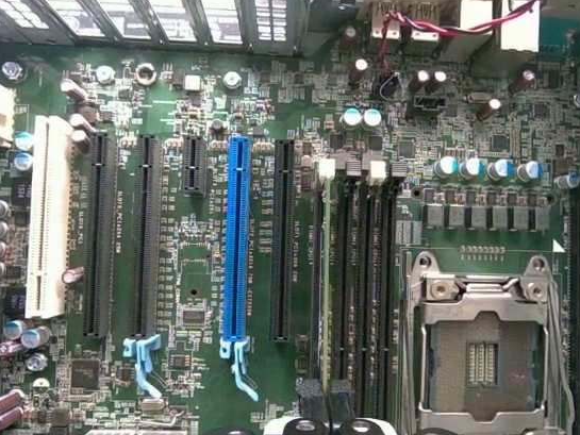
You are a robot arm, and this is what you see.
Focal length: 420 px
- point 21,401 observed depth (centimetres): 18.5
- the ram at 321,274 depth (centimetres): 19.1
- straight-line distance point 487,430 to the ram at 321,274 (centimetres): 10.5
- point 487,430 depth (from camera) (centimetres): 18.5
- range point 195,204 to the empty CPU socket at 485,350 (centimetres): 15.2
- the empty CPU socket at 485,350 camera distance (centimetres): 19.0
